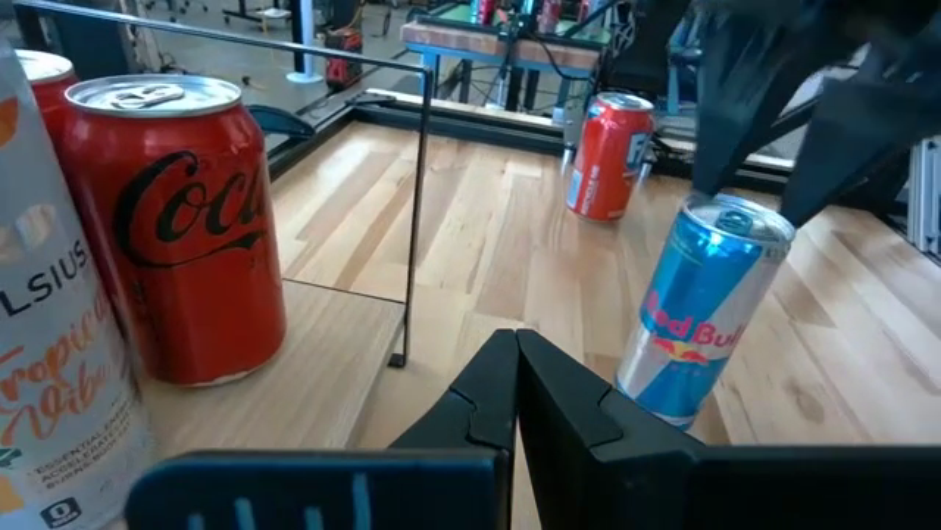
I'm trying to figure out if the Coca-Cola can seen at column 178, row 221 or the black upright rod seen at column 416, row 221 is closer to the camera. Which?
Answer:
the Coca-Cola can
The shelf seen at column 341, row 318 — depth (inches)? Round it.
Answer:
11 inches
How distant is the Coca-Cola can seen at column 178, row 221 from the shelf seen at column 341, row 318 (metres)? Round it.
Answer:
0.11 metres
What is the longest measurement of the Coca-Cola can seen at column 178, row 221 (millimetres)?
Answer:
126 millimetres
